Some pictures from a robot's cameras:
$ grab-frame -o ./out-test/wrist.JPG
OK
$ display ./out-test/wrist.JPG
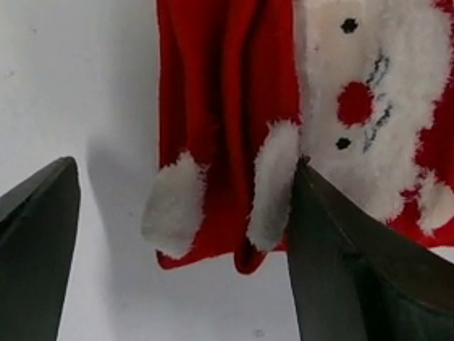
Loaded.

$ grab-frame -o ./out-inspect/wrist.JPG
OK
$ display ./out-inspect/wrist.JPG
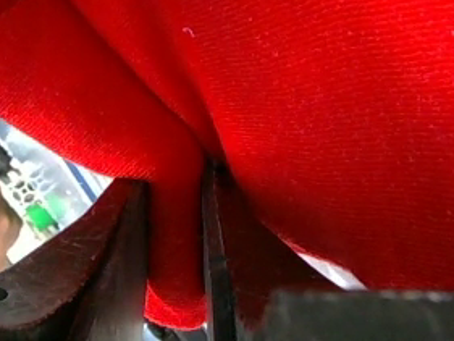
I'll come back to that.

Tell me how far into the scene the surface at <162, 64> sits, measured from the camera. approx. 0.120 meters
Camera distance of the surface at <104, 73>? approx. 0.125 meters
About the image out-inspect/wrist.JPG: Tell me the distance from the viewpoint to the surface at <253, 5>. approx. 0.089 meters
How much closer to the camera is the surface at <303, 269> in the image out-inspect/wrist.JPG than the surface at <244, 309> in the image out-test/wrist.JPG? 0.103 meters
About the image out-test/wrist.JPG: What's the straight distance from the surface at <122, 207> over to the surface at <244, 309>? approx. 0.049 meters
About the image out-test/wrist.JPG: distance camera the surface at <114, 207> approx. 0.170 meters
